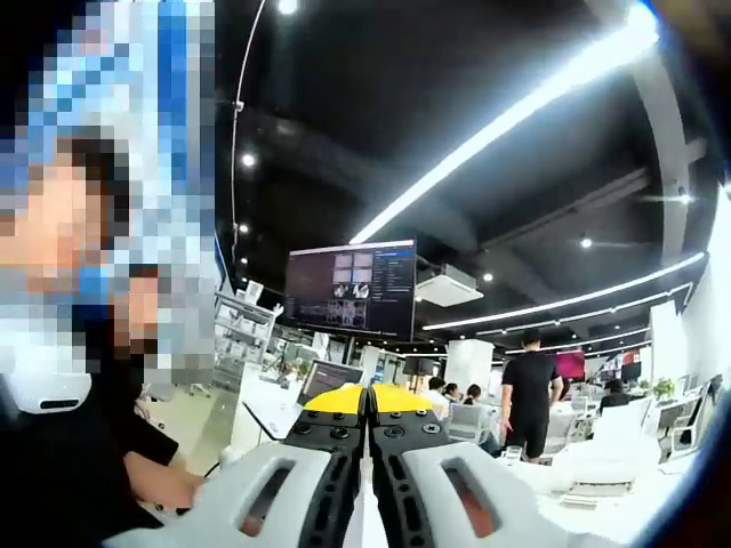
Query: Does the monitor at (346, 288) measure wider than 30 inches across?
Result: no
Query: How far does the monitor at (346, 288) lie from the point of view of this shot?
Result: 90.9 centimeters
